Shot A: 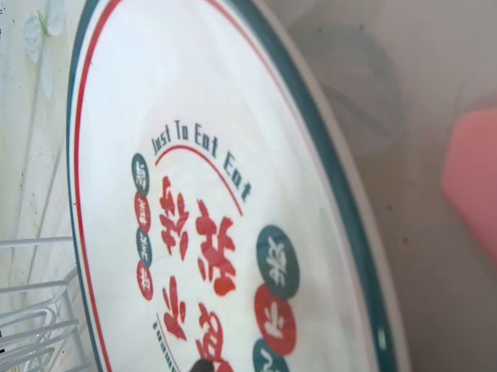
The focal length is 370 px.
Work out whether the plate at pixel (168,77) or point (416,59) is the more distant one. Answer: The plate at pixel (168,77).
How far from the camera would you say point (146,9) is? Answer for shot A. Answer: ~11.3 cm.
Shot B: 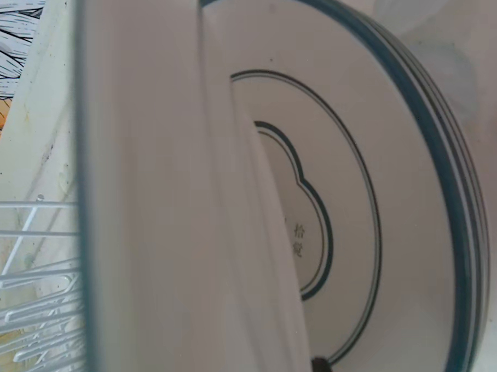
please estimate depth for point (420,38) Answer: ~13.4 cm.
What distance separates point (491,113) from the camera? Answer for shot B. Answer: ~12.0 cm.
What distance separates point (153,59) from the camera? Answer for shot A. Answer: ~12.7 cm.
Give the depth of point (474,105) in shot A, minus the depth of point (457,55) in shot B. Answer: -6.1 cm.
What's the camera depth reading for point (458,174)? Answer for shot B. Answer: ~9.6 cm.
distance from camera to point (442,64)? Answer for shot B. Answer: ~13.0 cm.
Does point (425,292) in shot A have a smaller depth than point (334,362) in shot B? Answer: Yes.
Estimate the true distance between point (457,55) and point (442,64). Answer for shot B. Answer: ~0.6 cm.
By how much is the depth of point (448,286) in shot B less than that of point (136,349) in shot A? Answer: 8.6 cm.
